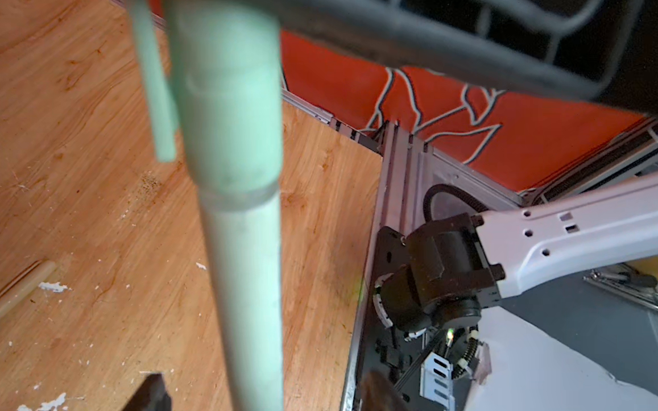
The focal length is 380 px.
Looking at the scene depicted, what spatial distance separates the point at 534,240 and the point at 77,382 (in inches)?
15.99

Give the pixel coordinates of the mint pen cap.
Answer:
(226, 109)

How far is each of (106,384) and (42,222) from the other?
156 millimetres

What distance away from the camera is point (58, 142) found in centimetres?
37.2

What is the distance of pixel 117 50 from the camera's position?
474 millimetres

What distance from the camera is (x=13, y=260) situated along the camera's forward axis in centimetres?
30.2

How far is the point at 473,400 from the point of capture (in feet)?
1.576

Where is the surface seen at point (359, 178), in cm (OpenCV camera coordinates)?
(4.0, -3.9, 58.1)

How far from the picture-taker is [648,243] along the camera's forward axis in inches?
14.36

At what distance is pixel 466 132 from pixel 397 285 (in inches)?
13.34

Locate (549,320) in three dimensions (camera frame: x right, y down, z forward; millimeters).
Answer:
(295, 146, 612)

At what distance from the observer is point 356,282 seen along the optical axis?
48.3cm

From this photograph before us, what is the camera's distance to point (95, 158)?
0.385 metres

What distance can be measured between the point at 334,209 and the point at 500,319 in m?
0.254

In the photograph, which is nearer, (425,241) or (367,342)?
(425,241)

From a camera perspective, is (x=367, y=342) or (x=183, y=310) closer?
(x=183, y=310)

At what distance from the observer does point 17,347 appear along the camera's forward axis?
278 millimetres

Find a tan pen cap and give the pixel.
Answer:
[21,289]

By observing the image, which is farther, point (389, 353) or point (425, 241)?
point (389, 353)
